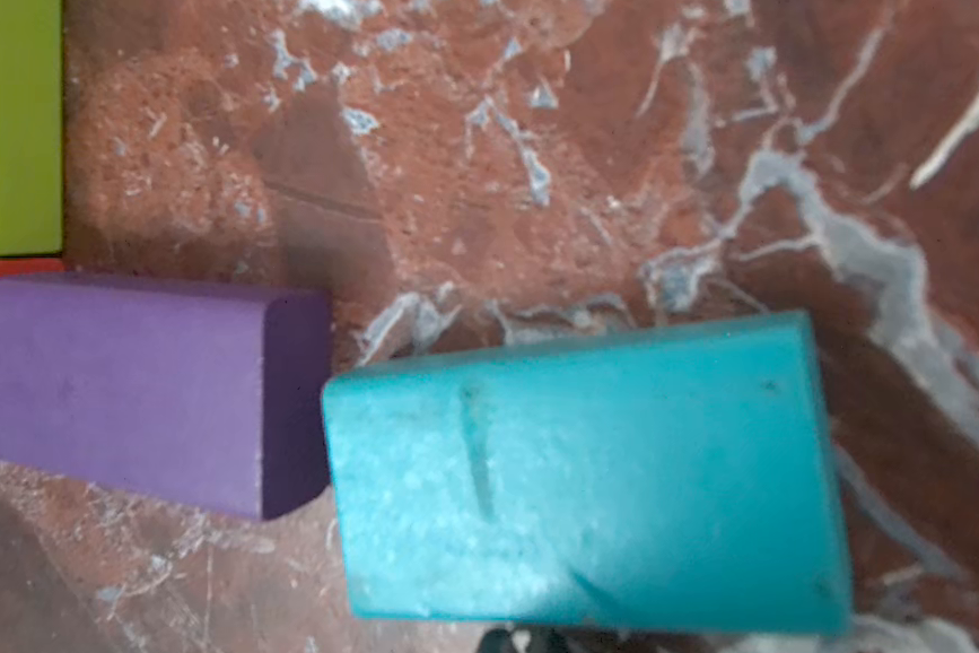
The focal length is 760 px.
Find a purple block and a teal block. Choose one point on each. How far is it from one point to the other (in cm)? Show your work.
Purple block: at (153, 382), depth ~ 11.2 cm
Teal block: at (575, 481), depth ~ 8.5 cm
Gap in the image plane ~ 6.0 cm
Depth gap = 11.2 - 8.5 = 2.7 cm
Total distance = sqrt(gap in the image plane**2 + depth gap**2) = sqrt(6.0**2 + 2.7**2) = 6.6 cm
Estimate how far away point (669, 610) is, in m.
0.082
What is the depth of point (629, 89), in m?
0.097
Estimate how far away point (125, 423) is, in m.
0.115
